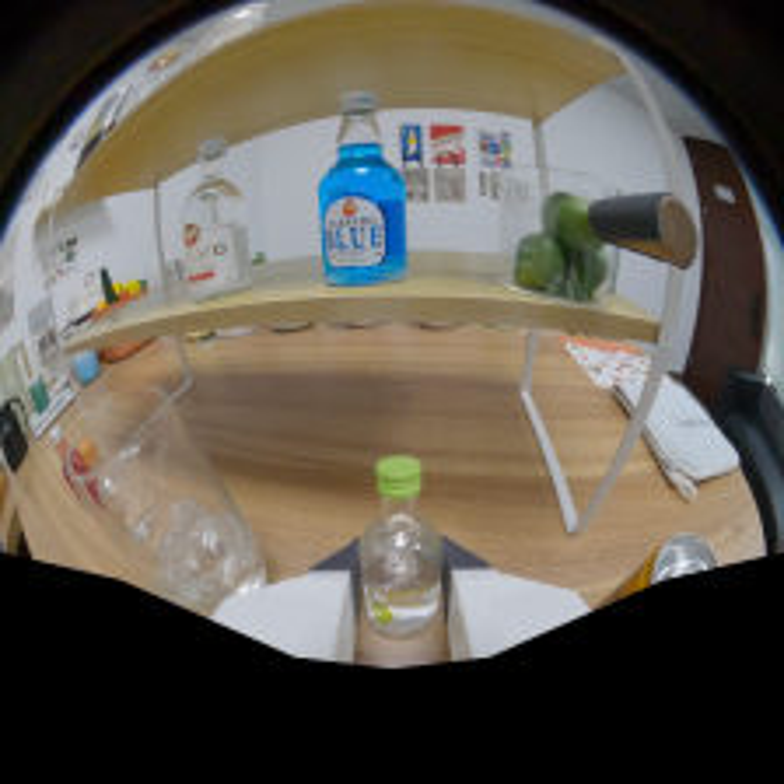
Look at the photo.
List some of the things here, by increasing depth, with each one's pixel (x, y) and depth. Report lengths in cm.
- green lime: [572, 229], 8.6 cm
- green lime: [551, 204], 8.7 cm
- clear glass container: [547, 243], 9.6 cm
- green lime: [537, 257], 10.1 cm
- blue liquor bottle: [362, 201], 10.4 cm
- clear glass liquor bottle: [215, 229], 11.8 cm
- wooden shelf: [439, 285], 12.5 cm

